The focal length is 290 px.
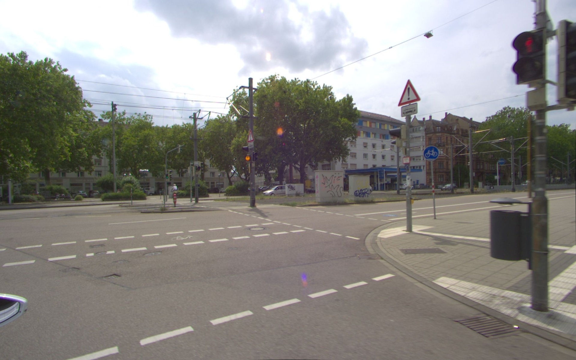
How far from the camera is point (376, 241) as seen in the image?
8069 mm

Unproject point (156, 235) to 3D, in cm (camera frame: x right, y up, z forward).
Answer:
(-393, -145, 877)

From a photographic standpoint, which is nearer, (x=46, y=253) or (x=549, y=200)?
(x=549, y=200)

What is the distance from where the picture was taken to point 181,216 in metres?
13.6

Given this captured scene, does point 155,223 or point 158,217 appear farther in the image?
point 158,217

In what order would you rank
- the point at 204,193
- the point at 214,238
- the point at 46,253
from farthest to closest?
the point at 204,193, the point at 214,238, the point at 46,253

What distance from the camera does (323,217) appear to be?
44.0 ft

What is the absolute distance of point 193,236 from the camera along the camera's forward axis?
863 cm

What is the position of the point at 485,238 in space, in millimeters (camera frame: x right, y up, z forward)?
(5228, -1341, 7816)

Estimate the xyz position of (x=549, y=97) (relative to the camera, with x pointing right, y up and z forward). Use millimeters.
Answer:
(3020, 977, 3408)

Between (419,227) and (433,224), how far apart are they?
96 cm

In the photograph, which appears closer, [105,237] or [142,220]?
[105,237]

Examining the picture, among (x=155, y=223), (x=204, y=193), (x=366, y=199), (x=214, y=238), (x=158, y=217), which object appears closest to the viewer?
(x=214, y=238)

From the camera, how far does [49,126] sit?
30.6m

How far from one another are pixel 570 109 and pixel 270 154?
4460cm

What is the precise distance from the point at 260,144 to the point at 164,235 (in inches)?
1712

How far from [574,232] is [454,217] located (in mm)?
5027

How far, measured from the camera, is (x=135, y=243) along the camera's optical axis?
756 centimetres

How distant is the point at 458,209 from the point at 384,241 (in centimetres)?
1156

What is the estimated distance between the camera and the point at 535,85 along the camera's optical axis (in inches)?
135

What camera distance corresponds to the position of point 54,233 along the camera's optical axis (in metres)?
9.19

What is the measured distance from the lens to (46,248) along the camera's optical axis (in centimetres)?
717

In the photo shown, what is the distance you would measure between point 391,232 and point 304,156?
44.9 meters
